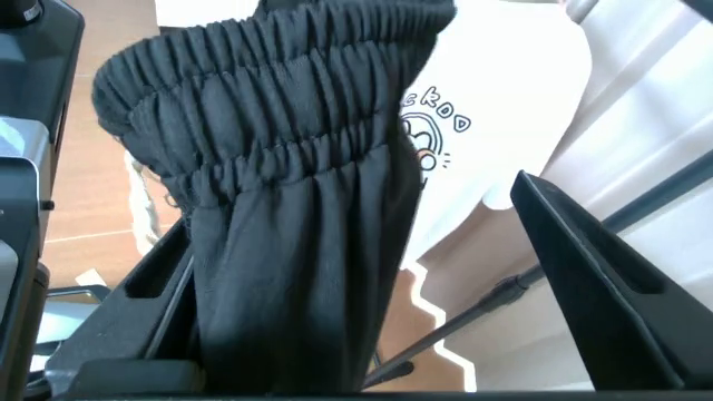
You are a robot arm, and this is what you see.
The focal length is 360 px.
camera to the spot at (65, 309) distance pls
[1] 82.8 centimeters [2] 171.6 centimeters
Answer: 1
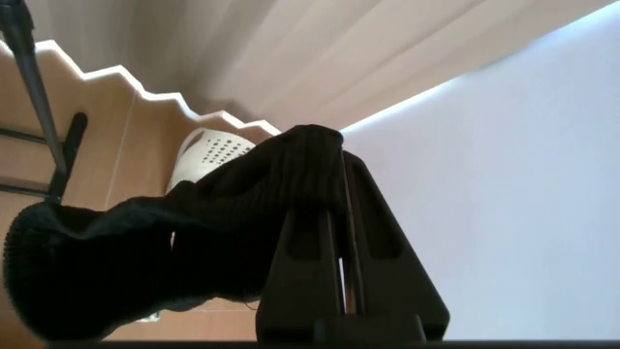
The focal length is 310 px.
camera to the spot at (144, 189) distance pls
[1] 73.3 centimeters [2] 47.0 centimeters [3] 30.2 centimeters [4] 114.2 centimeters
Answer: 4
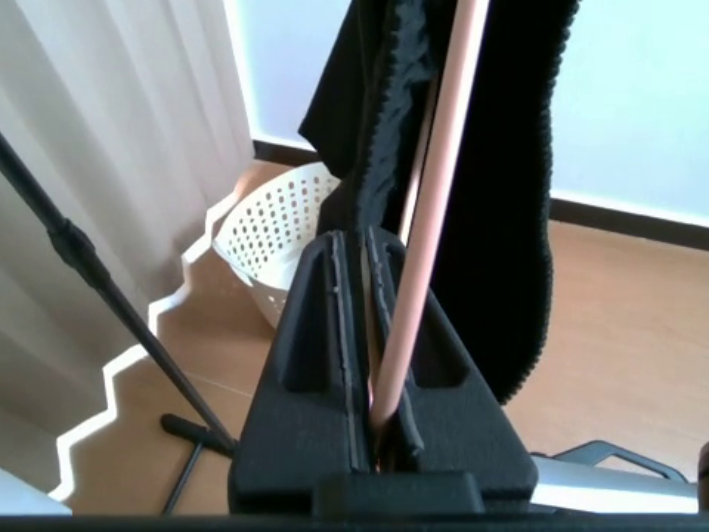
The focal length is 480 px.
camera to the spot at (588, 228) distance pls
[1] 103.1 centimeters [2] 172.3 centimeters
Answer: 2
